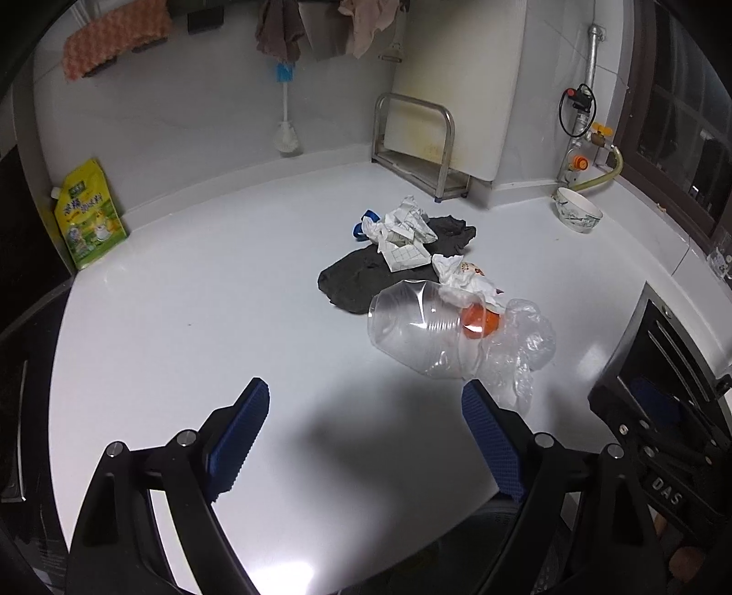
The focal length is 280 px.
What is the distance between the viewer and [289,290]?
299 millimetres

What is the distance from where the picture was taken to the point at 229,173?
1.429 ft

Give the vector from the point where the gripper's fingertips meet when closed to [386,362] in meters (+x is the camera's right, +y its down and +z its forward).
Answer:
(0.019, 0.015, 0.117)

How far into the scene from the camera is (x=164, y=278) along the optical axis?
0.30m

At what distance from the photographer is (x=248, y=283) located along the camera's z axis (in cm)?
30.3

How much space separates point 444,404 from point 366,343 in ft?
0.30

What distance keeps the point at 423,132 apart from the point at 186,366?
0.50 meters

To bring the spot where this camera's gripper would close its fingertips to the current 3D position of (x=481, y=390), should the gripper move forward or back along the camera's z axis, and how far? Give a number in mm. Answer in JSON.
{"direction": "back", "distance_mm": 29}

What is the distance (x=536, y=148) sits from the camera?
1.420 ft

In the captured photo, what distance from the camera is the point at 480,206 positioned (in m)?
0.47

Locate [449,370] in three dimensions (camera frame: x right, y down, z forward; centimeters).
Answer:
(7.6, 5.8, 24.5)

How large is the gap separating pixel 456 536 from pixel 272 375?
0.667 feet

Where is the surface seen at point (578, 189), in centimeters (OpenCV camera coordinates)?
(51.1, -28.2, 48.8)

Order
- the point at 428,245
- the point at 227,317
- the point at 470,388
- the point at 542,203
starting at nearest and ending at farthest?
the point at 470,388, the point at 227,317, the point at 428,245, the point at 542,203

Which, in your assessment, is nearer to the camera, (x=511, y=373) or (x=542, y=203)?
(x=511, y=373)

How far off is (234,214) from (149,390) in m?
0.30

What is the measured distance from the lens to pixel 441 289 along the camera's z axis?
0.825 ft

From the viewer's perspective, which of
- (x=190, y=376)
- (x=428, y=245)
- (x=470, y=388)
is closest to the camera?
(x=470, y=388)

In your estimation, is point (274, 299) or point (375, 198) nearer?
point (274, 299)

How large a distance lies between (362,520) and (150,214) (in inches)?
22.12

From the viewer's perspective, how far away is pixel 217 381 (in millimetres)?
221

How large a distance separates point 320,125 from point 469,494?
0.60m

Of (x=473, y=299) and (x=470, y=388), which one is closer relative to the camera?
(x=470, y=388)

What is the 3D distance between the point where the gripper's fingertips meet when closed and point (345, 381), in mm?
108

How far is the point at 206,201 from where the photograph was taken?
439 millimetres

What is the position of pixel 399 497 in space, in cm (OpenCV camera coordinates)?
(2.4, 14.0, 17.0)

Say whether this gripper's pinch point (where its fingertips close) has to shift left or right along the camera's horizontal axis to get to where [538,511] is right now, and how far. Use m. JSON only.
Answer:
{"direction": "right", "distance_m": 0.041}
